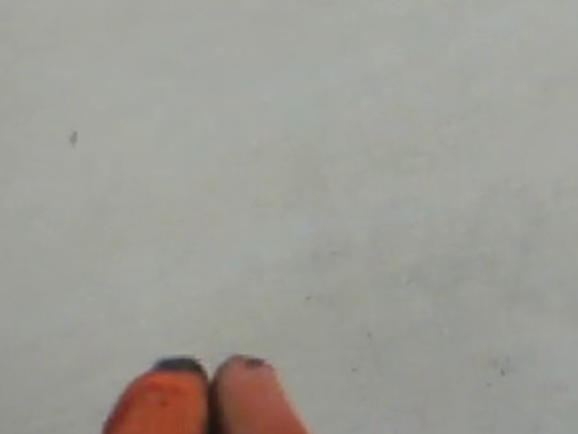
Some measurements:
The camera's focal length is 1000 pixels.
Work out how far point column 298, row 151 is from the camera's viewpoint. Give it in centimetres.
Around 40.4 centimetres.
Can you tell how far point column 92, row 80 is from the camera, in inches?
Around 16.8 inches.
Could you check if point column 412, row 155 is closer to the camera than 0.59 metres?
Yes.
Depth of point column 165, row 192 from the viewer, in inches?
Around 15.7 inches.
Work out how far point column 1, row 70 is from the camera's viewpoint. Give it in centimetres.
Around 43.3 centimetres.
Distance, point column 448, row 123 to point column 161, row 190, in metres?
Around 0.118 metres.
